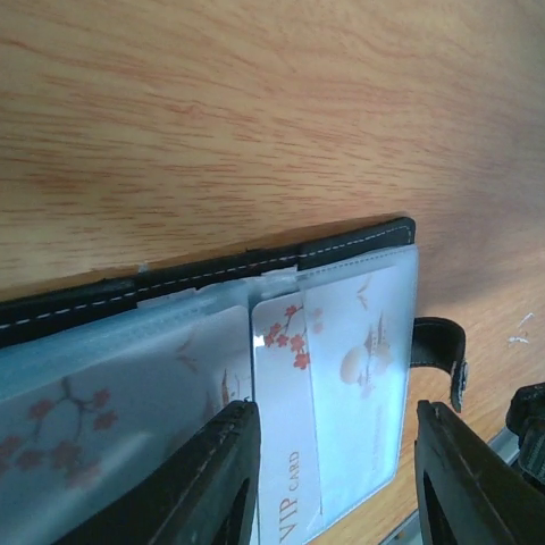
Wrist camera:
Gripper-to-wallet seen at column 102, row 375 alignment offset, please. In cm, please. left: 3.9cm / up: 2.4cm
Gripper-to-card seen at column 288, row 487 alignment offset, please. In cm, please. left: 1.4cm / down: 3.9cm
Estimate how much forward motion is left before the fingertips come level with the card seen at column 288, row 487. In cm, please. 1.5cm
